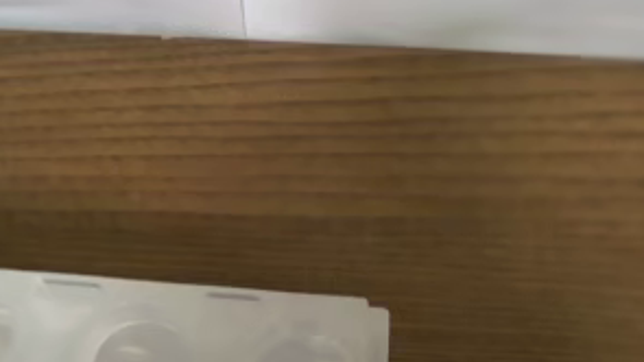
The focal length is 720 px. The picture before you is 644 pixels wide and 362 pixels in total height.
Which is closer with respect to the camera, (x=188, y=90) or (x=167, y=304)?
(x=167, y=304)

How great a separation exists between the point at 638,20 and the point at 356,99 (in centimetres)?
10.7

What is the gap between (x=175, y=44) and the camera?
0.29 meters

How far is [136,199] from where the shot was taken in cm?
25.1

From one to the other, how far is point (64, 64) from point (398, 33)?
133 mm

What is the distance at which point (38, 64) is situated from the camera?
285 millimetres

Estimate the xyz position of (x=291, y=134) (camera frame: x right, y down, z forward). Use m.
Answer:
(-0.012, -0.017, 0.265)

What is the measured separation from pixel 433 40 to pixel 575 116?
0.200 ft

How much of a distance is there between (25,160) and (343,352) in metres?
0.18

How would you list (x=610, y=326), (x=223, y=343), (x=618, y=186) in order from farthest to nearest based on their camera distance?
(x=618, y=186) > (x=610, y=326) > (x=223, y=343)

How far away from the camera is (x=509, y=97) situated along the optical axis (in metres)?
0.27

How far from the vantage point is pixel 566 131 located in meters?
0.27

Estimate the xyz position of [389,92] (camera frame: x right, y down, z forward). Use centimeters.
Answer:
(2.6, -3.3, 27.5)

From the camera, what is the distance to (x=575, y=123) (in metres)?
0.27

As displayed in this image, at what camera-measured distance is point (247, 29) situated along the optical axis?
0.28m

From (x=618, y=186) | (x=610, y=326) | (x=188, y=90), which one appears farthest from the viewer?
(x=188, y=90)

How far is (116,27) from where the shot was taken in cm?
28.8

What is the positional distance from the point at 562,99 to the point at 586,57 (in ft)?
0.08

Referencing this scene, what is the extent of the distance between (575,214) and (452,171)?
0.04 m

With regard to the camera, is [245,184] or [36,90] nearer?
[245,184]

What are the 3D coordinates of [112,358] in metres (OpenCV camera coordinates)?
(-0.039, 0.033, 0.128)

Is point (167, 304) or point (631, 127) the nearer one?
point (167, 304)

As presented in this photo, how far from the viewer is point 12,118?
10.64 inches
